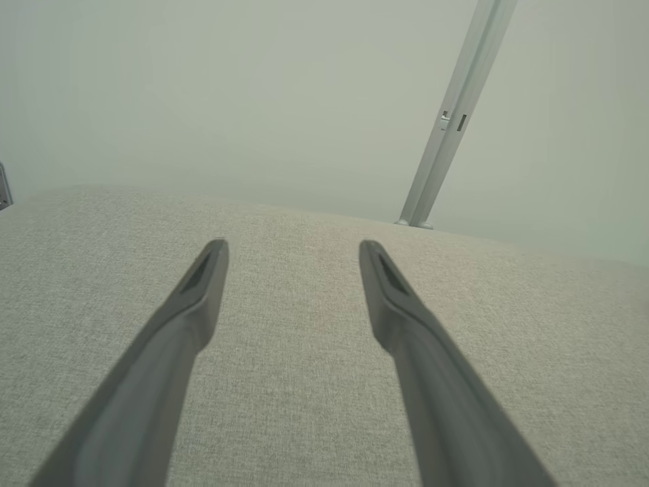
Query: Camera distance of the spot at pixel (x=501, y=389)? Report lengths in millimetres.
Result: 266
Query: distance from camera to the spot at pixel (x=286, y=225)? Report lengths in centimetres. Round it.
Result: 41
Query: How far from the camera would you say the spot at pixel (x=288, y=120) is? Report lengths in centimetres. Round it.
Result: 68
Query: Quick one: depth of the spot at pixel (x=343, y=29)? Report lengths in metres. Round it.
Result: 0.61
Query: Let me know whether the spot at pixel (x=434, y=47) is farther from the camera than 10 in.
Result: yes
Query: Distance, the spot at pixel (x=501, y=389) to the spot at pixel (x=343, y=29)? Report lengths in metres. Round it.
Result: 0.62
